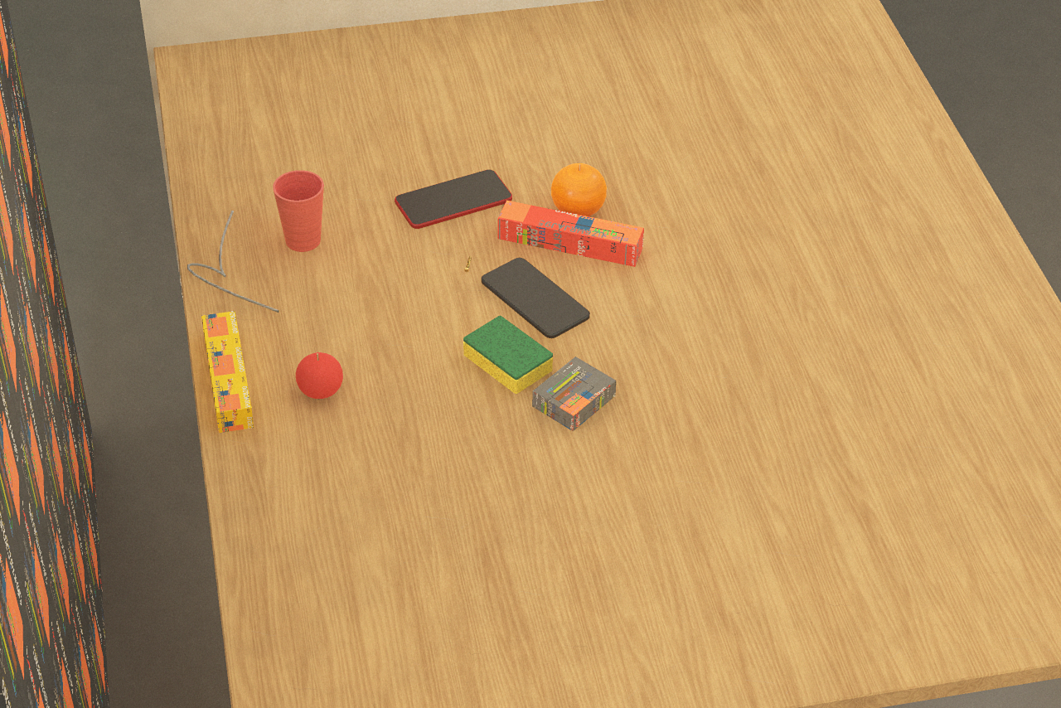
the box @ (574, 393) or the point at (72, 36) in front	the box @ (574, 393)
the phone @ (452, 199) distance to camera	2.8m
3D distance between the cup @ (300, 208) and the point at (72, 36)	2.1m
the cup @ (300, 208) range from camera	2.7m
distance from camera to the point at (583, 392)	2.5m
the point at (565, 406) depth	2.5m
depth reading for the point at (581, 218)	2.8m
